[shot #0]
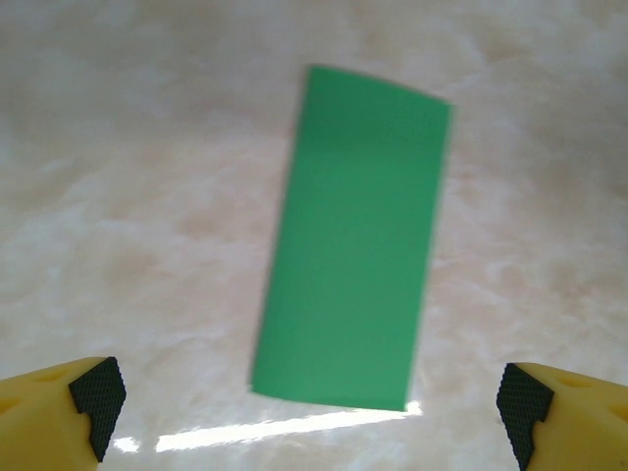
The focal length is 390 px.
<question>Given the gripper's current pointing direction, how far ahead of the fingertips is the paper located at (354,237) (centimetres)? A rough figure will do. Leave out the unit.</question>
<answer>14</answer>
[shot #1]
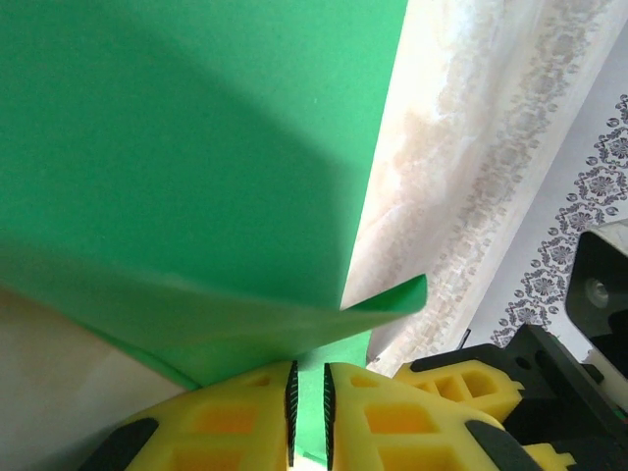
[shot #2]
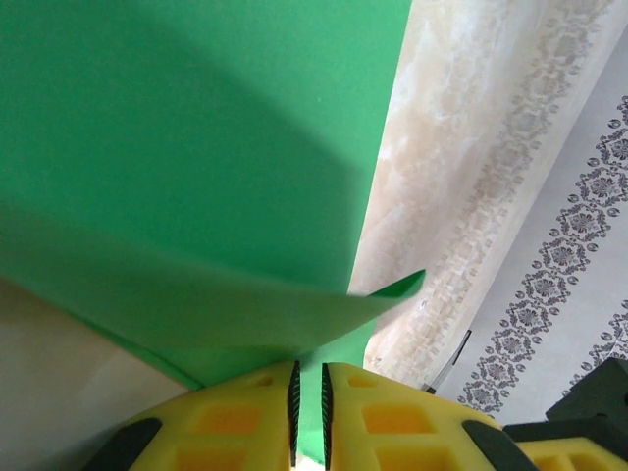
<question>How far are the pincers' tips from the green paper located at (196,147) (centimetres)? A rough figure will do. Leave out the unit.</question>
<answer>7</answer>
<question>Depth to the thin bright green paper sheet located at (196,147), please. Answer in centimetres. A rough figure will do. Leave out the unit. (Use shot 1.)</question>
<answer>5</answer>
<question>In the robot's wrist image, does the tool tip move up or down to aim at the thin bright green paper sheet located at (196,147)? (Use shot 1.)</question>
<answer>up</answer>
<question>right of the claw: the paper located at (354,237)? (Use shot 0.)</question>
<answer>Yes.</answer>
